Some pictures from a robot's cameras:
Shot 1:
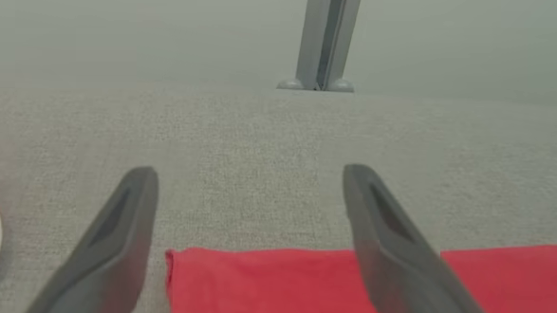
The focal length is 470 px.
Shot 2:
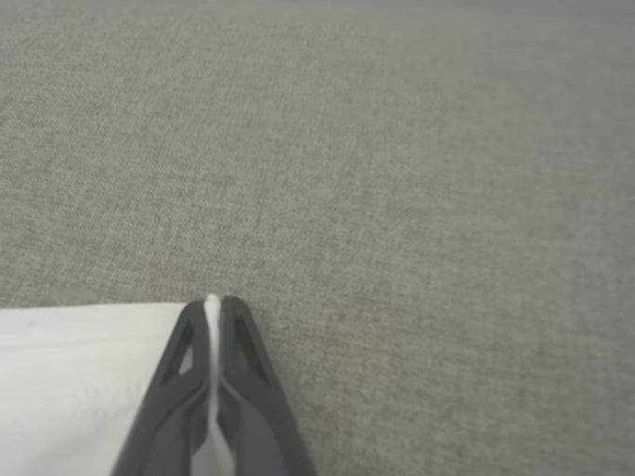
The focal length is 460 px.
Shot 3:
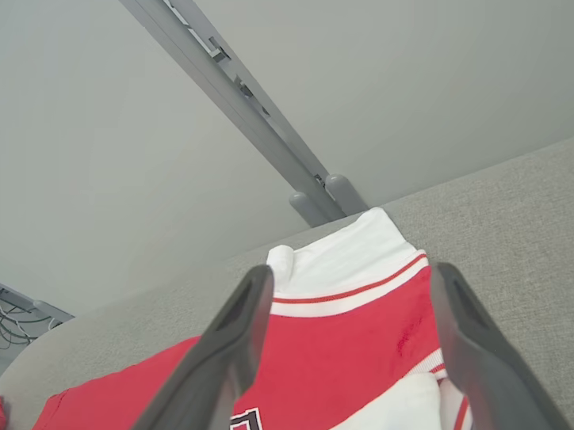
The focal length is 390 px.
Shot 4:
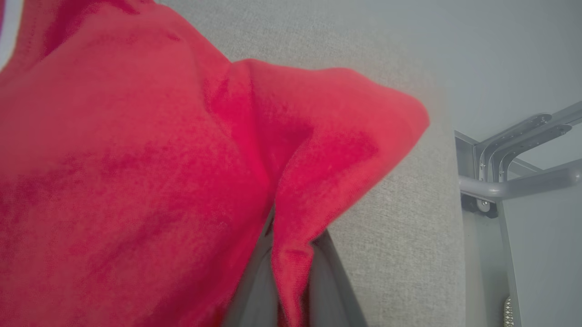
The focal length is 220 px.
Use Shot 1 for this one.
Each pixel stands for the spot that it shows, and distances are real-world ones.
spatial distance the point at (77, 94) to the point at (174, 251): 0.189 m.
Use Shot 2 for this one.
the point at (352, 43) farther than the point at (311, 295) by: 0.047 m.
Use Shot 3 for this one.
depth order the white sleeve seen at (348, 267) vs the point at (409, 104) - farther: The point at (409, 104).
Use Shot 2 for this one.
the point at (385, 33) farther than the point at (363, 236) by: 0.043 m.
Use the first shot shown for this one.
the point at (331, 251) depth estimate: 0.205 m.
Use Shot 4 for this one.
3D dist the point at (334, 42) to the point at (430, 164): 0.132 m.
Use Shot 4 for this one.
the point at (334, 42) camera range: 0.196 m.
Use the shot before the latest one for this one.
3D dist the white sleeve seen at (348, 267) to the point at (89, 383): 0.300 m.
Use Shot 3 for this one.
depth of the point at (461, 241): 0.246 m.
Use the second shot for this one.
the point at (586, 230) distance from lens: 0.104 m.
